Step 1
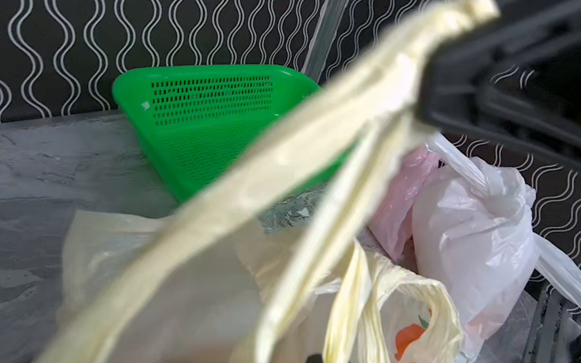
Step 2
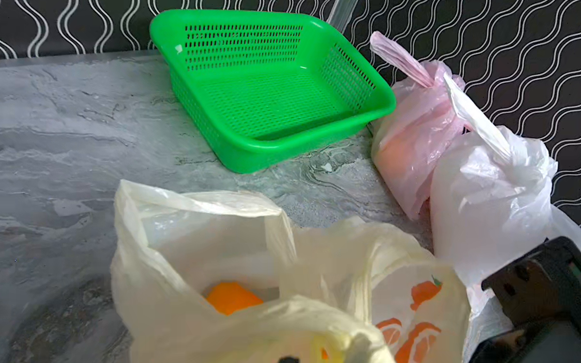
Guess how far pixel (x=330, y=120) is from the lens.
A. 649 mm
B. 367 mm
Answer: A.
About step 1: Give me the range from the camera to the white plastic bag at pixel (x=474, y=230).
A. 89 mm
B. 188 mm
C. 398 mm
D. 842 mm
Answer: C.
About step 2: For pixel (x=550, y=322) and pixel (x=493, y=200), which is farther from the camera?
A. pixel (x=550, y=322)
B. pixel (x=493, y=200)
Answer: B.
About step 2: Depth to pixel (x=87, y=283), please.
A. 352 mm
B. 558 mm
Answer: A.
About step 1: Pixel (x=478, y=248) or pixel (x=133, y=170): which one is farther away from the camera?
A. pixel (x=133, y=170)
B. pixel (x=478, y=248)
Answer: A.
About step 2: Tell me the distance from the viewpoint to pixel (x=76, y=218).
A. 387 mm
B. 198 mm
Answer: A.
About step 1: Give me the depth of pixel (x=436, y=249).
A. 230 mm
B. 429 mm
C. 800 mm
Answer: B.
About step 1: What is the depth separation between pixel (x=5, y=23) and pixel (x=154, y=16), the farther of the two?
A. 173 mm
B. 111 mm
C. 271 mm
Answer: B.
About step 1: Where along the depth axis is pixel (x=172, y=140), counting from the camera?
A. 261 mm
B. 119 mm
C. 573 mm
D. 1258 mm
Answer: C.
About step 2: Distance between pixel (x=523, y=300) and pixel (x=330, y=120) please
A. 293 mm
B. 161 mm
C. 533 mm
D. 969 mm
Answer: C.
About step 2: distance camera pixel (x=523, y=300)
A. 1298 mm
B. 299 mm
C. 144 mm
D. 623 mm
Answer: C.
